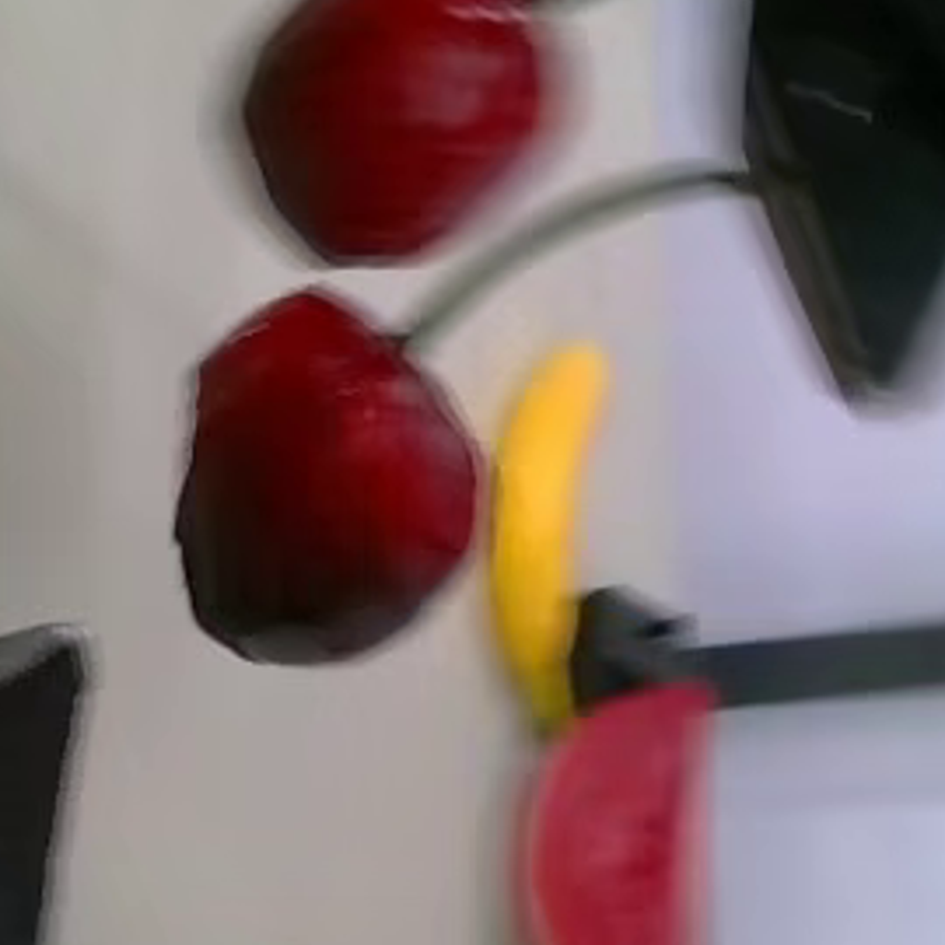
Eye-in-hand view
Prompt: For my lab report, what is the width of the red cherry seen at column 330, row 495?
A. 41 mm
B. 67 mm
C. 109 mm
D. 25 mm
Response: D

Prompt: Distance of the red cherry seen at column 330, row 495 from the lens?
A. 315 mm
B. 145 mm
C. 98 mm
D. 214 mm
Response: C

